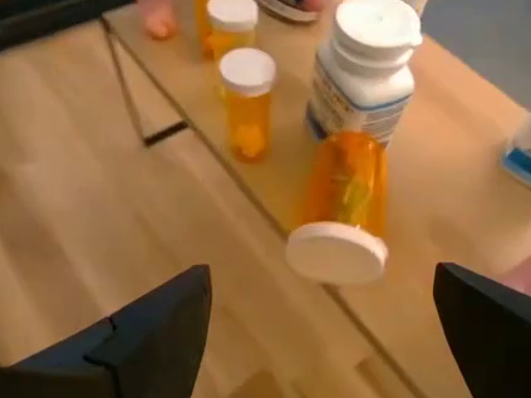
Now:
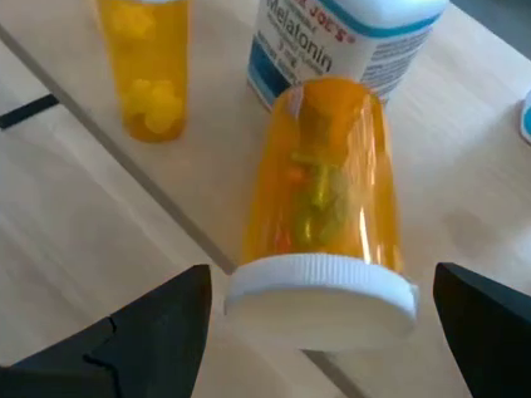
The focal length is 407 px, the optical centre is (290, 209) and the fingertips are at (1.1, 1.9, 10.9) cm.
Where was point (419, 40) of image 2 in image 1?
[400, 108]
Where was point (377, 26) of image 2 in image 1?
[365, 105]
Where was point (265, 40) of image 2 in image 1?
[313, 105]
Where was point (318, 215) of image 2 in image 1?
[344, 208]
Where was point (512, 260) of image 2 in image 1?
[482, 256]
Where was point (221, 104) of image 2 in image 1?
[288, 140]
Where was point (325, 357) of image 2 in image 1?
[336, 289]
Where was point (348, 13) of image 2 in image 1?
[349, 97]
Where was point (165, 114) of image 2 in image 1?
[254, 147]
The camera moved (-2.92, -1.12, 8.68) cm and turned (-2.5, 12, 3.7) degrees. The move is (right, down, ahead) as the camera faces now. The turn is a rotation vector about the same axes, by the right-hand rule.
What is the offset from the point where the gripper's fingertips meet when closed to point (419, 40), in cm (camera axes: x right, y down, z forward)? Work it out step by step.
Match in image 1: (400, 108)
Lens distortion: small
Without the rotation = (400, 108) rotated by (2.5, -12, -3.7) degrees = (306, 88)
Disparity in x = 306 - 419 = -113 px
Pixels from centre = 306 - 290 = 16 px
Depth = (focal length · move right - pixels from centre · move ahead) / disparity = (407 · (-2.92) - 16 · 8.68) / (-113) = (-1188.44 - 138.88) / (-113) = -1327.32 / (-113) = 11.7 cm
Right of the camera = (x - centre x) · depth / focal length = (419 - 290) · 11.7 / 407 = 3.7 cm
Down from the camera = (y - centre y) · depth / focal length = (40 - 209) · 11.7 / 407 = -4.9 cm
Offset = (right, down, depth) - fingertips = (3.7, -4.9, 11.7) - (1.1, 1.9, 10.9) = (2.6, -6.8, 0.8) cm
If I closed now, would that point be between the fingertips? no
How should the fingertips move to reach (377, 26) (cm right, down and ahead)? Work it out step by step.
Match in image 1: (365, 105)
Lens distortion: small
Without the rotation = (365, 105) rotated by (2.5, -12, -3.7) degrees = (272, 86)
Disparity in x = 272 - 377 = -105 px
Pixels from centre = 272 - 290 = -18 px
Depth = (focal length · move right - pixels from centre · move ahead) / disparity = (407 · (-2.92) - (-18) · 8.68) / (-105) = (-1188.44 - (-156.24)) / (-105) = -1032.2 / (-105) = 9.8 cm
Right of the camera = (x - centre x) · depth / focal length = (377 - 290) · 9.8 / 407 = 2.1 cm
Down from the camera = (y - centre y) · depth / focal length = (26 - 209) · 9.8 / 407 = -4.4 cm
Offset = (right, down, depth) - fingertips = (2.1, -4.4, 9.8) - (1.1, 1.9, 10.9) = (1.0, -6.3, -1.1) cm
If I closed now, would that point be between the fingertips? no
